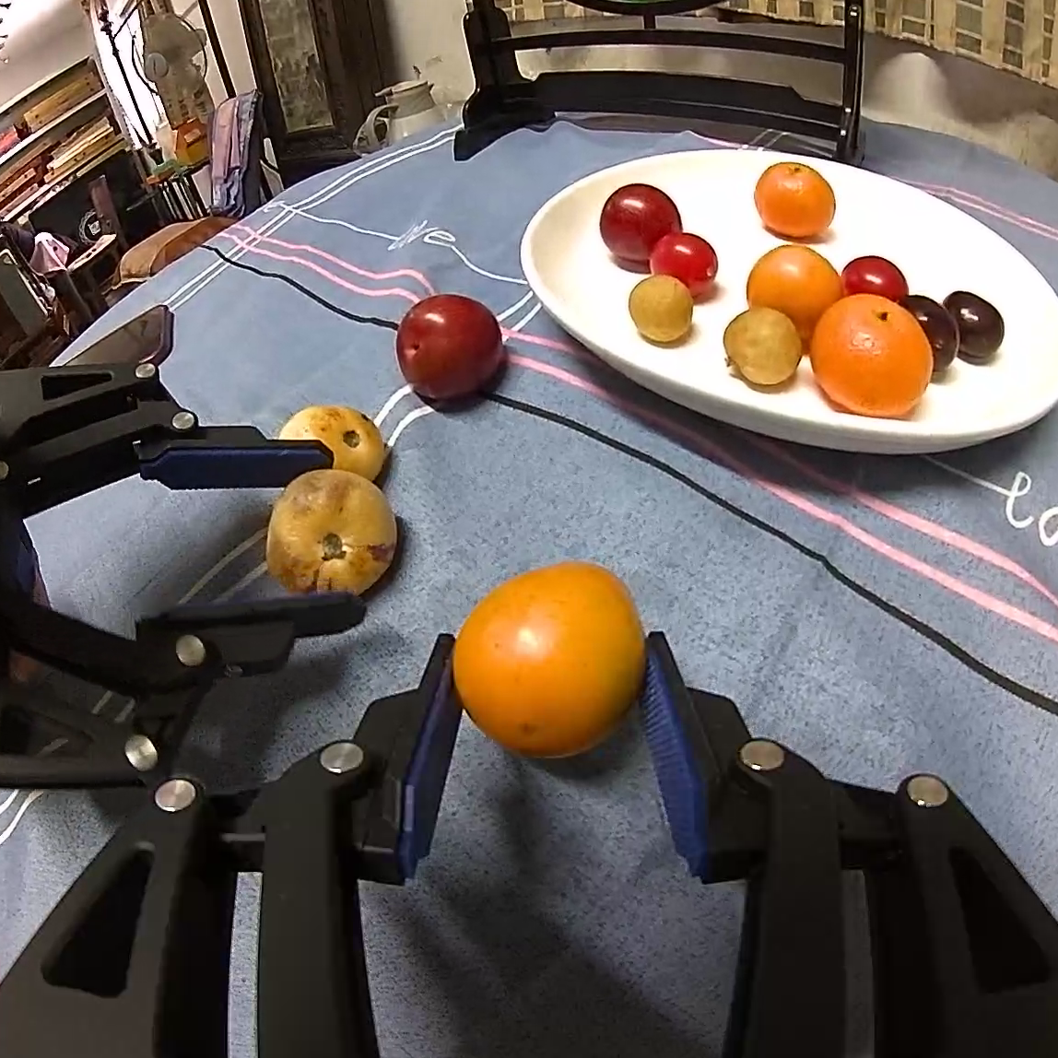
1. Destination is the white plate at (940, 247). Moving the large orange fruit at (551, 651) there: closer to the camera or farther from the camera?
farther
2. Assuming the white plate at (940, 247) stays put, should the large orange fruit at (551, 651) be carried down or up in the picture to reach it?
up
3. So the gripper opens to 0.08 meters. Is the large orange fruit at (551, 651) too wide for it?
no
